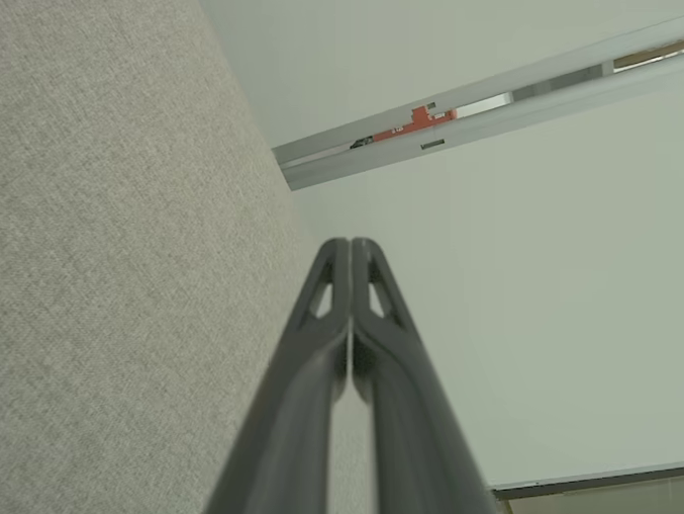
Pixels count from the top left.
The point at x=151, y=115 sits 25 cm from the camera.
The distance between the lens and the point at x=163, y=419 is 22 cm.
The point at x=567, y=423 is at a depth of 105 cm.
